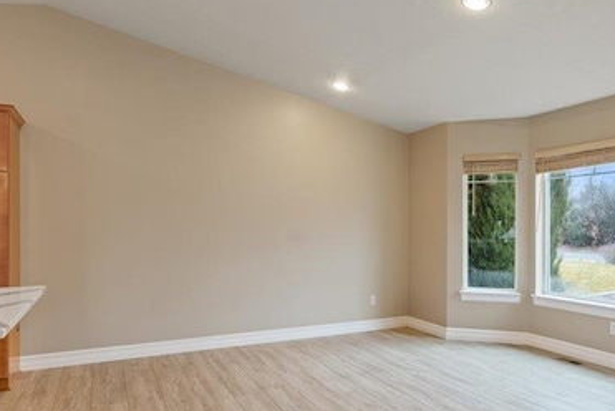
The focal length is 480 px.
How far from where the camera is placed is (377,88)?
4.96 m

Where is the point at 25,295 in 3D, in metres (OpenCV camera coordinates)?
(-1.53, 0.51, 2.93)

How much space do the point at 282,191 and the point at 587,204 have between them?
3256 mm

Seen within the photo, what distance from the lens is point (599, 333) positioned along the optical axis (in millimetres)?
4130

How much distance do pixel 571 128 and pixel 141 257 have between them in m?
4.45

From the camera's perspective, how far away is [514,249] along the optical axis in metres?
5.07

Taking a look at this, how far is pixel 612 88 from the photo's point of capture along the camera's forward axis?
3930 mm

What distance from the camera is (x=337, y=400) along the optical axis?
11.8 feet

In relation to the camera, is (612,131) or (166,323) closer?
(612,131)

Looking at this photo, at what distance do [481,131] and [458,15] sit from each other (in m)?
2.28

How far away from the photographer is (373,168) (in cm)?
608

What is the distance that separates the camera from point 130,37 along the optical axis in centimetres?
519

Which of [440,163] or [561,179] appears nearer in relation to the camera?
[561,179]

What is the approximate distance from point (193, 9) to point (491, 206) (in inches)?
141

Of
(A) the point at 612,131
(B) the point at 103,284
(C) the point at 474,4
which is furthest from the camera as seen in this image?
(B) the point at 103,284

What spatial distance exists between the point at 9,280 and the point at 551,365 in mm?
4666

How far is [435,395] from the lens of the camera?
11.7 ft

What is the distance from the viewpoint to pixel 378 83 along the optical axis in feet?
15.8

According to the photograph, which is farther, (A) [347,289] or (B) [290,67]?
(A) [347,289]

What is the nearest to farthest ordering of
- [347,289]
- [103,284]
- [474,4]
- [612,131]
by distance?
[474,4] < [612,131] < [103,284] < [347,289]

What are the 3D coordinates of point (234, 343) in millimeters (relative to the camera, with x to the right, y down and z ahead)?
(-753, 1502, 5340)

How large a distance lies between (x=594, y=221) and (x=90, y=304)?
16.0 ft

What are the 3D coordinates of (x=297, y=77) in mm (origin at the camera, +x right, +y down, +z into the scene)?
(-68, -1333, 5199)
